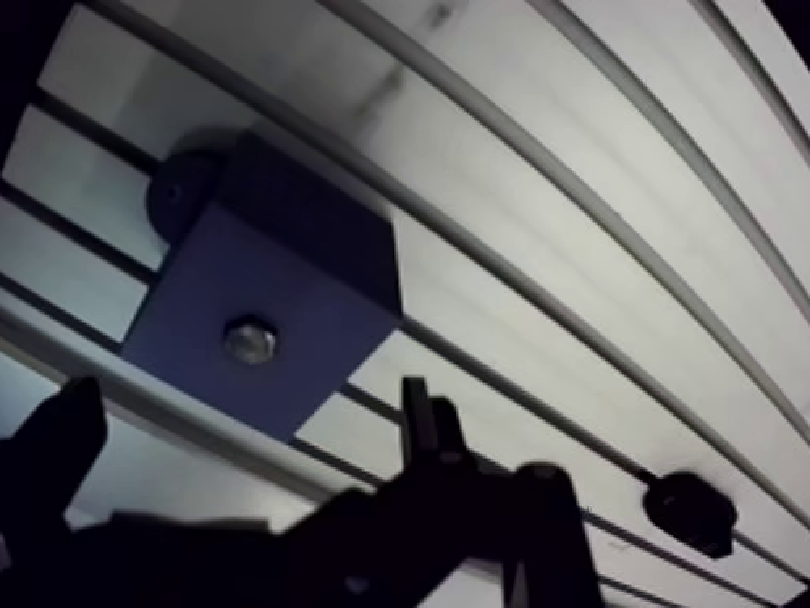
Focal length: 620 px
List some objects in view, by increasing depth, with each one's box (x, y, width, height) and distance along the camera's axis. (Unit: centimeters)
1. blue box: [123, 134, 280, 306], 19.0 cm
2. metal bolt: [223, 315, 55, 50], 20.8 cm
3. black plastic part: [146, 150, 80, 96], 24.0 cm
4. black plastic part: [643, 472, 94, 87], 36.1 cm

